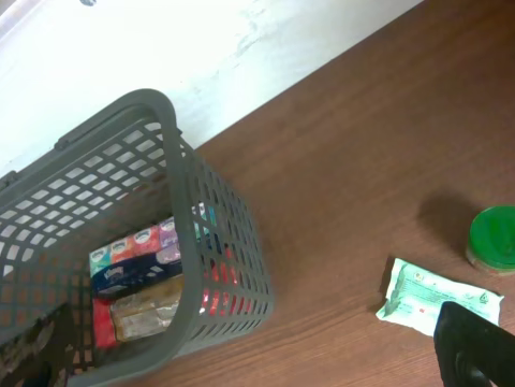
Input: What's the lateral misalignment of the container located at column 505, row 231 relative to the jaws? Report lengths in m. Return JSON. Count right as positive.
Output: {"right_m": 0.261}
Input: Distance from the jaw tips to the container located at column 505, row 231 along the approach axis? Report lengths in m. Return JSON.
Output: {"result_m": 0.246}
